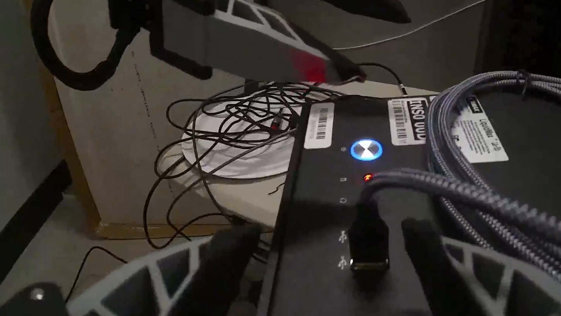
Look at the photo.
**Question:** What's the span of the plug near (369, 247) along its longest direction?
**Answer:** I'd put the plug near (369, 247) at 28 millimeters.

